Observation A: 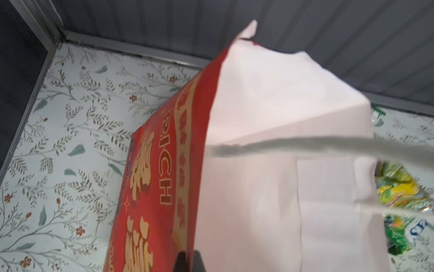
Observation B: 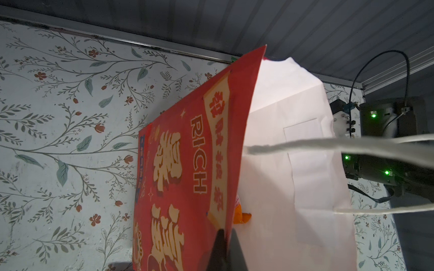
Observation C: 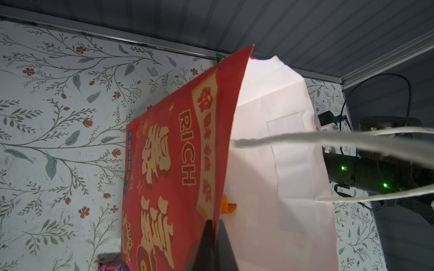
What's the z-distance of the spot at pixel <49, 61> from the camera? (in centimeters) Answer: 30.2cm
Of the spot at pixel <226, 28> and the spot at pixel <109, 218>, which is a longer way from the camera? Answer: the spot at pixel <226, 28>
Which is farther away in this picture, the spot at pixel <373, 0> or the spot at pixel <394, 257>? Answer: the spot at pixel <394, 257>
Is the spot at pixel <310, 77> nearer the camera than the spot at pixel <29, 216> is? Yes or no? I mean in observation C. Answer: no
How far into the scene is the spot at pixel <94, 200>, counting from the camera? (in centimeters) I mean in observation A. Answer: 34.9cm
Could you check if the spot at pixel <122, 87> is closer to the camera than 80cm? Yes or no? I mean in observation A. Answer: yes
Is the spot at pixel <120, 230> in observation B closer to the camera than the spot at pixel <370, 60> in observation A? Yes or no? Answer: yes
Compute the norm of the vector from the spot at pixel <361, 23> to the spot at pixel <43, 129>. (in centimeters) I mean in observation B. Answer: 69.8cm
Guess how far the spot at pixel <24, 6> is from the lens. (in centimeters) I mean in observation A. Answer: 35.1cm
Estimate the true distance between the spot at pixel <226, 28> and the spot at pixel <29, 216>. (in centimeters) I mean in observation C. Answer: 51.4cm
